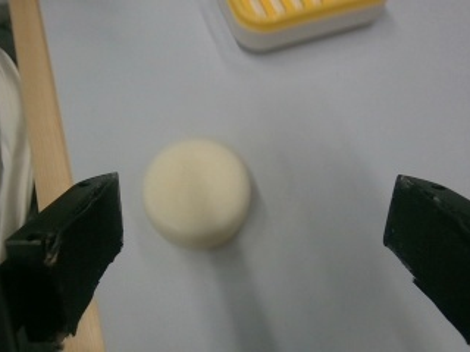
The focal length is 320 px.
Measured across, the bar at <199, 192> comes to 62 mm.
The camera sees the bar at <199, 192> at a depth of 179 mm.
